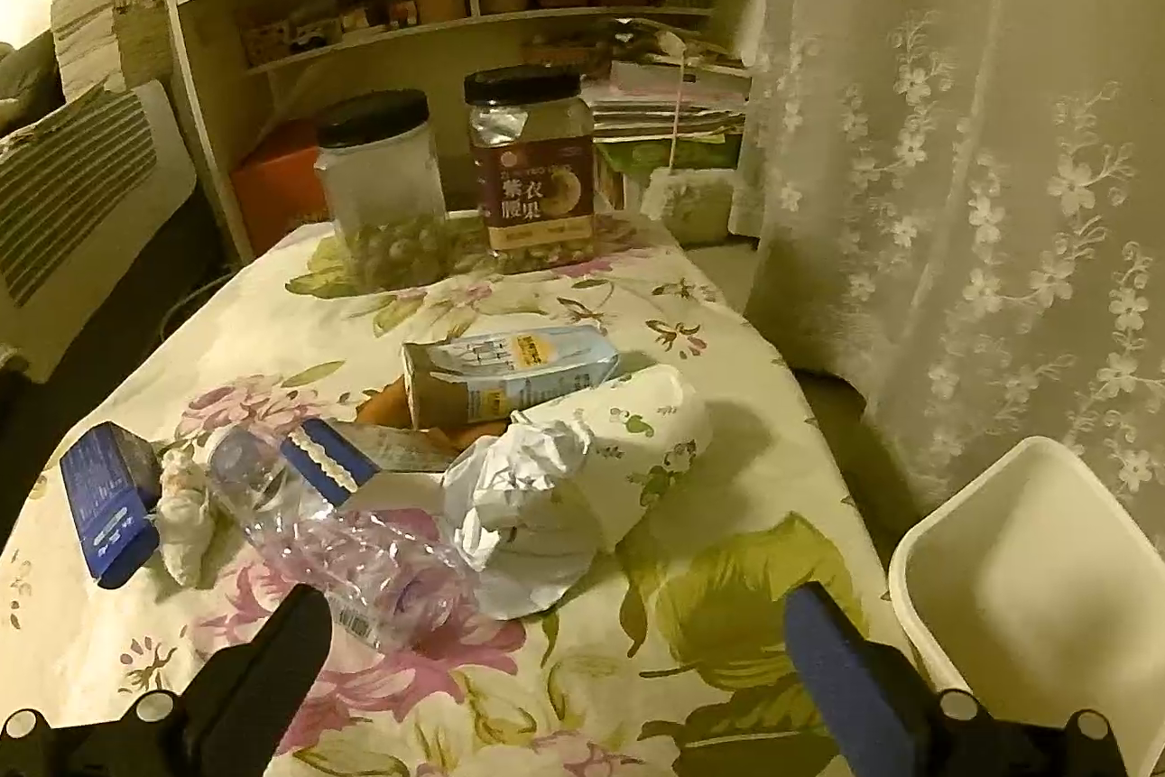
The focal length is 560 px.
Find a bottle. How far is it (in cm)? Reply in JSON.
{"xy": [392, 585], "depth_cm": 22.0}
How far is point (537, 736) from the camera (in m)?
0.208
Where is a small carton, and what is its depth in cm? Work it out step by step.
Location: (483, 377)
Edge pixels: (407, 388), (617, 364)
Apparent size = sqrt((617 - 407)^2 + (388 - 364)^2) = 211 px
Real size ≈ 11.7 cm
Depth = focal length * real size / apparent size = 560 * 11.7 / 211 = 31.1 cm
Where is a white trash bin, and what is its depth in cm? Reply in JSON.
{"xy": [1014, 605], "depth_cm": 32.3}
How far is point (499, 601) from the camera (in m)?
0.242
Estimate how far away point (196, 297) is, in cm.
97.3
